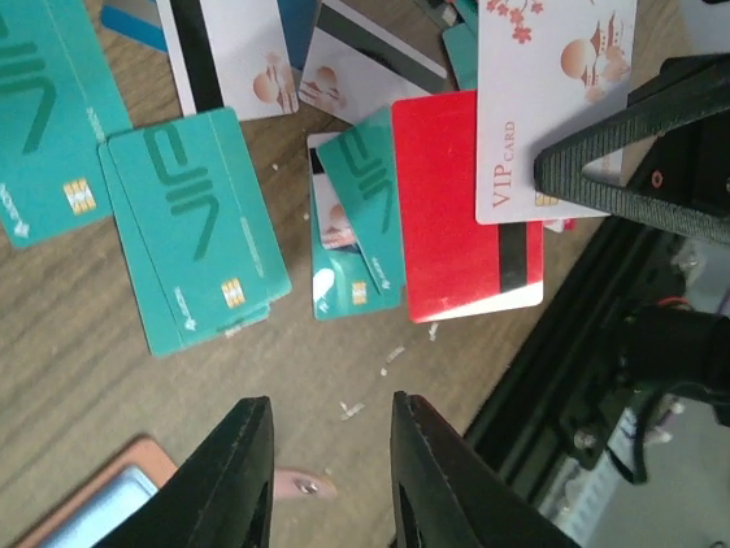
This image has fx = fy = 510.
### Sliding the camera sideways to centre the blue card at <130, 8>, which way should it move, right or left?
left

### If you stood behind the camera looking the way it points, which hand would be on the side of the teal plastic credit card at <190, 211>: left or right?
left

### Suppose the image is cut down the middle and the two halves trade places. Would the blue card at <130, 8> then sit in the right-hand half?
yes

